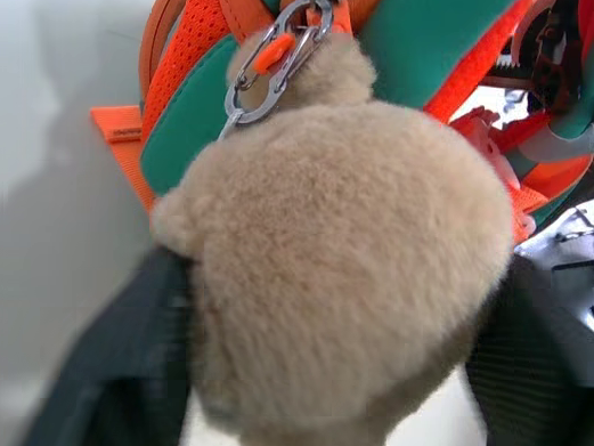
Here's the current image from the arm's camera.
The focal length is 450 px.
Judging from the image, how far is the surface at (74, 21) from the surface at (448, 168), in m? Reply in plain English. The straight-line distance between the surface at (74, 21) and the surface at (448, 168) is 0.218 metres.
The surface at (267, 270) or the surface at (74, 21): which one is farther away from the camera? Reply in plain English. Checking the surface at (267, 270) against the surface at (74, 21), the farther from the camera turns out to be the surface at (74, 21).
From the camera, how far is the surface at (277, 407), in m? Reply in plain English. The camera is separated from the surface at (277, 407) by 0.071 metres.
